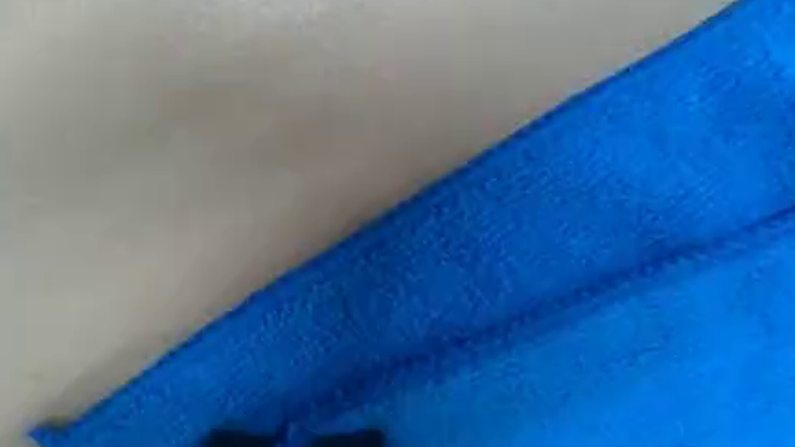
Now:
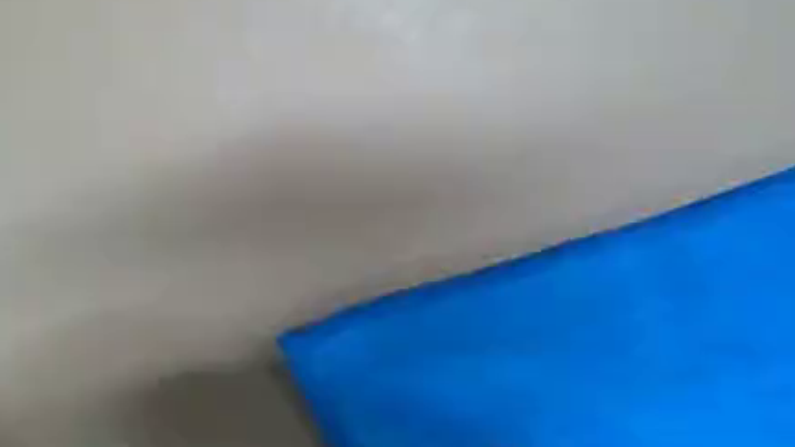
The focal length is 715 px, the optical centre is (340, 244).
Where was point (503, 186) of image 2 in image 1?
[142, 232]
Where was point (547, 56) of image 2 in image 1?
[145, 38]
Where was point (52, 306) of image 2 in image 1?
out of view
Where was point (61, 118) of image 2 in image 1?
out of view
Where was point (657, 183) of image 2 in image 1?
[353, 180]
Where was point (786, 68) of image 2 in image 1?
out of view
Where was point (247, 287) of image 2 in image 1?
out of view
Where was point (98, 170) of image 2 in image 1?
out of view
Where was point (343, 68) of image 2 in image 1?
out of view
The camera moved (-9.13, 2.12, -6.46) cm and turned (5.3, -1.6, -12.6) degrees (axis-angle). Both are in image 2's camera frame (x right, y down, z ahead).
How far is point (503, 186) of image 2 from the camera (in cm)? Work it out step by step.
Match in image 1: (142, 232)
Lens distortion: small
Corrected for the turn = (142, 232) rotated by (-5.3, 1.6, 12.6) degrees = (163, 257)
Shift in x = 163 − 503 = -340 px
Pixels from centre = 163 − 340 = -177 px
Depth = (focal length × move right − pixels from centre × move ahead) ÷ shift = (715 × (-9.13) − (-177) × (-6.46)) ÷ (-340) = (-6527.95 − 1143.42) ÷ (-340) = -7671.37 ÷ (-340) = 22.6 cm
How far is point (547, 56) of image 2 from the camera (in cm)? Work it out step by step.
Match in image 1: (145, 38)
Lens distortion: small
Corrected for the turn = (145, 38) rotated by (-5.3, 1.6, 12.6) degrees = (211, 75)
Shift in x = 211 − 547 = -336 px
Pixels from centre = 211 − 340 = -129 px
Depth = (focal length × move right − pixels from centre × move ahead) ÷ shift = (715 × (-9.13) − (-129) × (-6.46)) ÷ (-336) = (-6527.95 − 833.34) ÷ (-336) = -7361.29 ÷ (-336) = 21.9 cm
